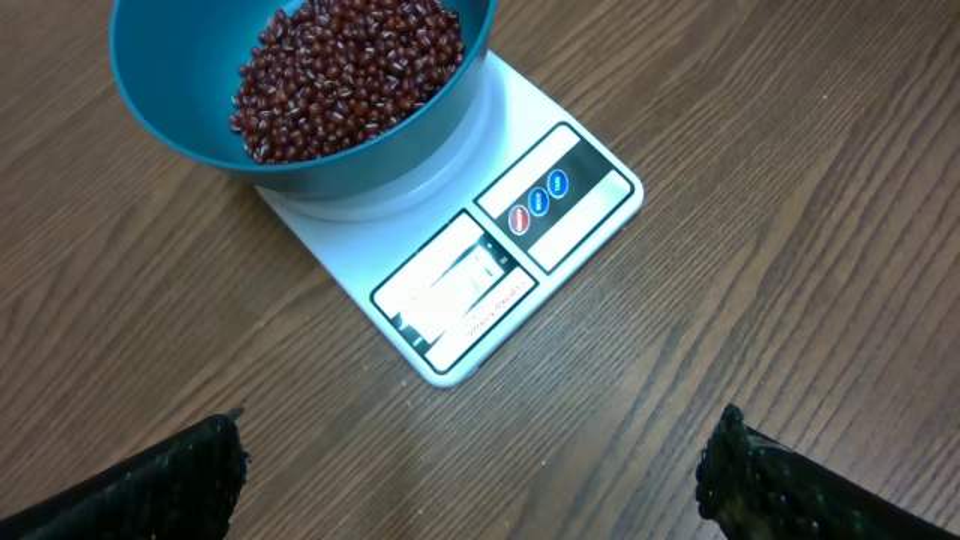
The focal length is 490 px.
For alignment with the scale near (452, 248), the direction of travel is left.
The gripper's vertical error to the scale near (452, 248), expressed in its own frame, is 0.027 m down.
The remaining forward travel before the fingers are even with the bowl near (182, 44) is 0.187 m.
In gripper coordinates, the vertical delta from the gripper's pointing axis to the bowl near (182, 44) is 0.068 m up.
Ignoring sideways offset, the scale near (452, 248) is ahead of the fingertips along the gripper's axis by 0.159 m.
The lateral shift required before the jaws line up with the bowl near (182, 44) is 0.145 m left.
